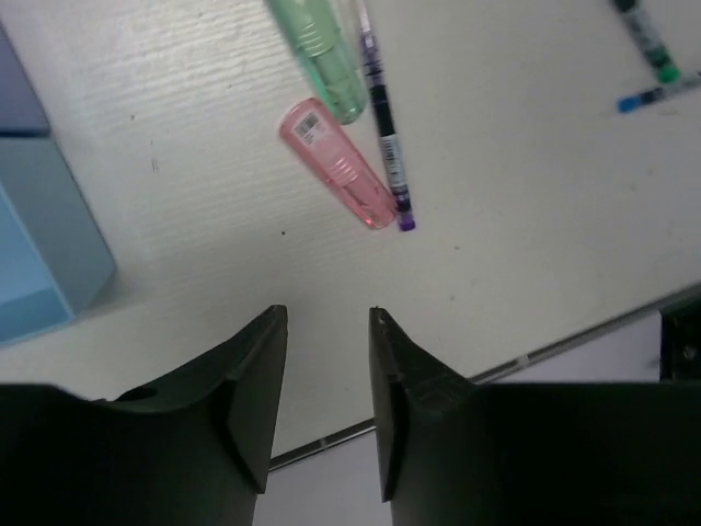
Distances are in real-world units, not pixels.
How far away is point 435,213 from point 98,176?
0.193m

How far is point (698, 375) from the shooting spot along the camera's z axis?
360mm

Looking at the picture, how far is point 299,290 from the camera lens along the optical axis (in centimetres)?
26.5

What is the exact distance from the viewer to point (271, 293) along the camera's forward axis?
260 mm

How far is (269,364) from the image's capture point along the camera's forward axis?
0.404 feet

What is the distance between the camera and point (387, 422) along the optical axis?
9.2 cm

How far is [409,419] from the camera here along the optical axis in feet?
0.197

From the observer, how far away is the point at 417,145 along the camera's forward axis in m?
0.257

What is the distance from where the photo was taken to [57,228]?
7.02 inches

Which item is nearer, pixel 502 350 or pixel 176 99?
pixel 176 99

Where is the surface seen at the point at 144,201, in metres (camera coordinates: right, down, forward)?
(-0.106, -0.035, 0.228)

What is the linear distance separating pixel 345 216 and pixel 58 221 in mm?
145

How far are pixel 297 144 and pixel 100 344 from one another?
15.9 centimetres

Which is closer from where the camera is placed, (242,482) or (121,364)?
(242,482)

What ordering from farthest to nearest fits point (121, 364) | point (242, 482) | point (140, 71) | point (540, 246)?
1. point (540, 246)
2. point (121, 364)
3. point (140, 71)
4. point (242, 482)

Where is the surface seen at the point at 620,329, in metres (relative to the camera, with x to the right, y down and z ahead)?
(0.221, 0.049, 0.339)

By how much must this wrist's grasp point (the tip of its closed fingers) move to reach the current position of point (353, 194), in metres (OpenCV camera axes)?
(0.012, -0.058, 0.096)

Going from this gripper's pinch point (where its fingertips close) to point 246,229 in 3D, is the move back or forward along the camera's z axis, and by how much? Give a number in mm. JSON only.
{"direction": "forward", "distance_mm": 96}

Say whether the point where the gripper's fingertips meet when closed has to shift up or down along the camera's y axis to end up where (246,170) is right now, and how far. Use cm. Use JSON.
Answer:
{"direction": "up", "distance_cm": 7.0}

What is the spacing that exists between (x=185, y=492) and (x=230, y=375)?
0.99 inches

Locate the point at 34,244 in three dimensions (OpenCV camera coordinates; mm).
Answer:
(-113, -8, 156)

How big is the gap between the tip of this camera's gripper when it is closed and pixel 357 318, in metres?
0.132

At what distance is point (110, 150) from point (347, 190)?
4.94 inches

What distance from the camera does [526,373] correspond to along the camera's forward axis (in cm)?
32.7

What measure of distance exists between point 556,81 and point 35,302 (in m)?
0.322

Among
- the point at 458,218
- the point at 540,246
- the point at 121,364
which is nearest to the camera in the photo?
the point at 121,364

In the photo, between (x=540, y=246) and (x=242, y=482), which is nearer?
(x=242, y=482)
